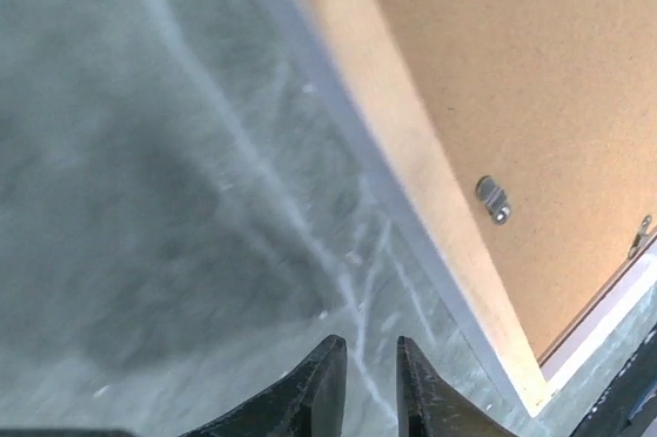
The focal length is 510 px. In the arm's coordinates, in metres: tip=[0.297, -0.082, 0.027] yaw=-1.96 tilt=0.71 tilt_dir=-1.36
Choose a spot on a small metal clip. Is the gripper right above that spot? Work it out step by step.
Small metal clip: at (489, 193)
Going straight down, the gripper lands at: (335, 314)
Error right in the picture ≈ 0.051 m
Error up in the picture ≈ 0.034 m
Picture right, in the arm's axes = (cos(yaw), sin(yaw)) = (cos(-1.96), sin(-1.96)) = (-0.379, -0.925)
Picture up, in the arm's axes = (-sin(yaw), cos(yaw)) = (0.925, -0.379)
Move = error right × picture right + error up × picture up = 0.051 × (-0.379, -0.925) + 0.034 × (0.925, -0.379) = (0.012, -0.060) m
New position = tip + move = (0.297, -0.082) + (0.012, -0.060) = (0.309, -0.142) m
Length of the move = √(0.012² + (-0.060)²) = 0.061 m
Lined up (within 0.02 m)? 0.061 ≥ 0.02, so no
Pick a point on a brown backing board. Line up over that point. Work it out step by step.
Brown backing board: at (594, 96)
Going straight down, the gripper lands at: (335, 314)
Error right in the picture ≈ 0.100 m
Error up in the picture ≈ 0.059 m
Picture right, in the arm's axes = (cos(yaw), sin(yaw)) = (cos(-1.96), sin(-1.96)) = (-0.379, -0.925)
Picture up, in the arm's axes = (-sin(yaw), cos(yaw)) = (0.925, -0.379)
Move = error right × picture right + error up × picture up = 0.100 × (-0.379, -0.925) + 0.059 × (0.925, -0.379) = (0.017, -0.115) m
New position = tip + move = (0.297, -0.082) + (0.017, -0.115) = (0.314, -0.197) m
Length of the move = √(0.017² + (-0.115)²) = 0.116 m
Lined up before the move (within 0.02 m)? 0.116 ≥ 0.02, so no
